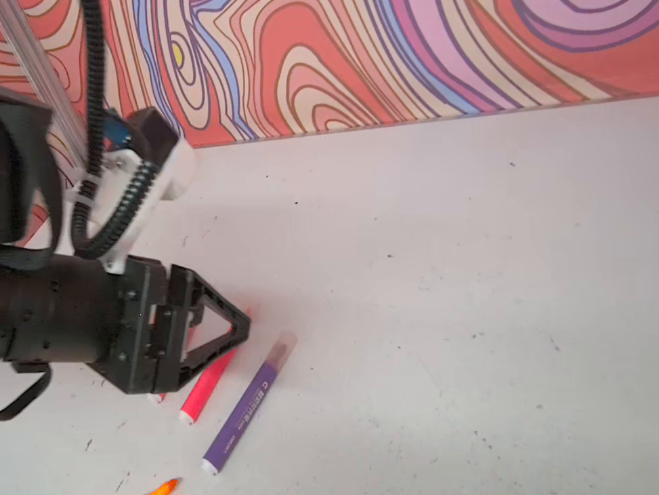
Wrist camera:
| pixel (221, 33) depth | 646 millimeters |
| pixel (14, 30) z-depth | 654 millimeters |
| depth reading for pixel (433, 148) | 605 millimeters |
